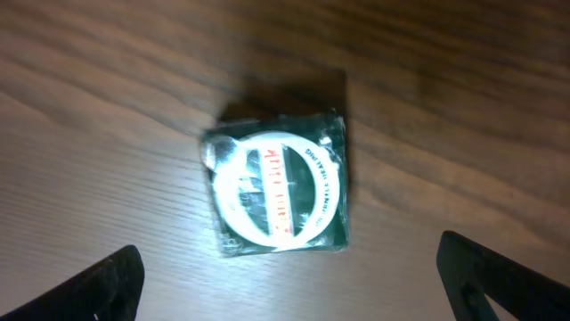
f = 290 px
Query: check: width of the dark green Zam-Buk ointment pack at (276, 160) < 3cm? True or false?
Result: False.
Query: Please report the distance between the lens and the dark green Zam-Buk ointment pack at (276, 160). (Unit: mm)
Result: Approximately 125mm.
